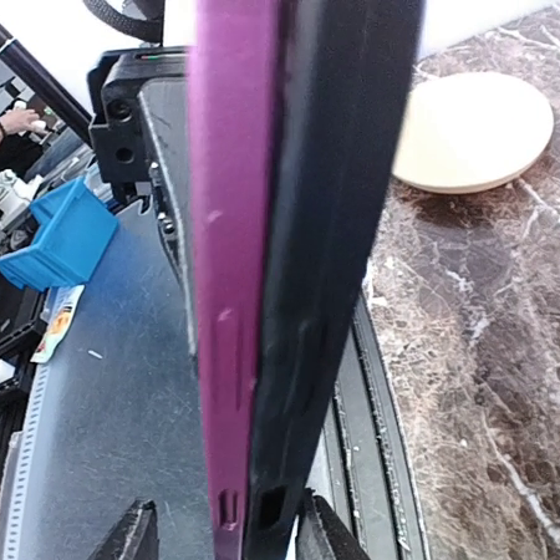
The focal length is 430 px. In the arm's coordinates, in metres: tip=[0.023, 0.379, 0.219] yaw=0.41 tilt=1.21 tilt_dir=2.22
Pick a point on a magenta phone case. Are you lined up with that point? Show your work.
Magenta phone case: pixel (235, 293)
Where the gripper would land if it went straight down: (399, 554)
Gap right in the image ≈ 0.034 m (as if seen from straight overhead; perspective puts the point's pixel left of the landing spot)
Gap up in the image ≈ 0.016 m
Image right, in the arm's axes = (cos(yaw), sin(yaw)) = (cos(0.41), sin(0.41)) = (0.917, 0.399)
Image up, in the arm's axes = (-sin(yaw), cos(yaw)) = (-0.399, 0.917)
Move = gap right · image right + gap up · image up = 0.034 · (0.917, 0.399) + 0.016 · (-0.399, 0.917) = (0.025, 0.028) m
Goal = tip + move = (0.023, 0.379) + (0.025, 0.028) = (0.048, 0.407) m
Length of the move = √(0.025² + 0.028²) = 0.038 m
Lined up (within 0.02 m)? 0.038 ≥ 0.02, so no
